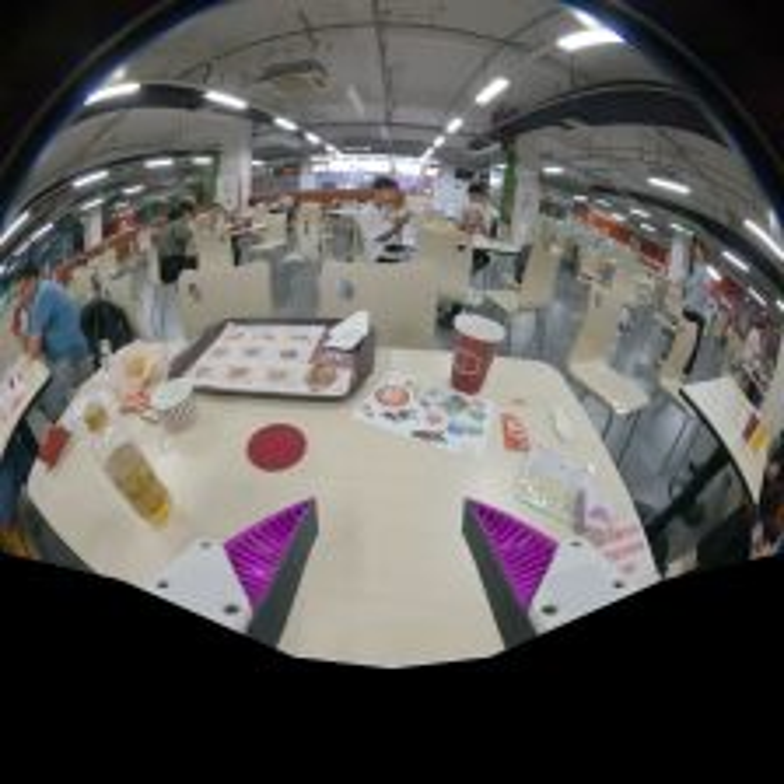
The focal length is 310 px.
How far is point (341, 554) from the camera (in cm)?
29.5
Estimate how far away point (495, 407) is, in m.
0.523
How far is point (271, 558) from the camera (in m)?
0.090
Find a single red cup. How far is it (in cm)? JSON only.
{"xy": [477, 351], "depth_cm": 48.5}
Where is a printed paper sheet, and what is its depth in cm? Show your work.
Pixel: (428, 411)
Endpoints: (368, 396), (488, 431)
Size in pixels = √((488 − 368)² + (431 − 396)²) = 125 px
Physical size ≈ 21.0 cm
Depth = focal length × physical size ÷ size in pixels = 310 × 21.0 ÷ 125 = 52.1 cm
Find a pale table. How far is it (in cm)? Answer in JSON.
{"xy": [369, 526], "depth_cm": 32.8}
